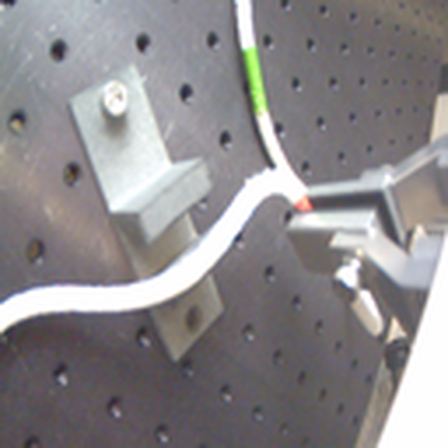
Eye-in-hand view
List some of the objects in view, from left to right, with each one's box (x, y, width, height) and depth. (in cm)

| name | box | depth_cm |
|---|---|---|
| grey metal bracket | [70, 66, 154, 294] | 11.7 |
| silver screw | [102, 80, 28, 39] | 12.5 |

